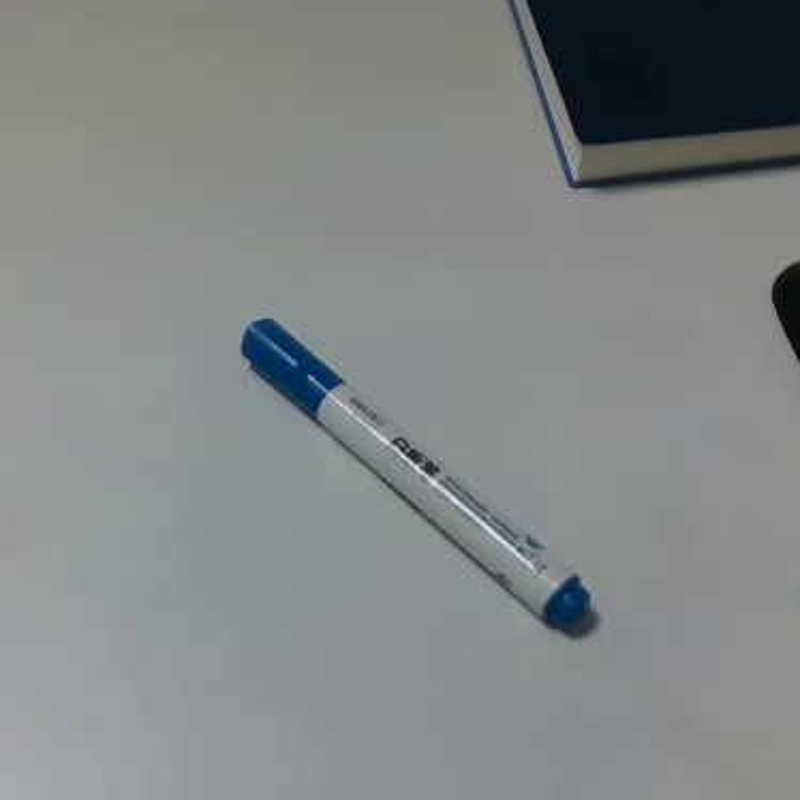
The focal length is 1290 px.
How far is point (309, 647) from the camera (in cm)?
36.9
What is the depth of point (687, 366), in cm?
42.6
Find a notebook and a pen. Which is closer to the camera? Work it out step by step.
Notebook: pixel (758, 71), depth ≈ 48.3 cm
Pen: pixel (422, 473), depth ≈ 38.4 cm
Compare the depths: 38.4 < 48.3
Closer to the camera: pen
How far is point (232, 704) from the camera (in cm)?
35.9
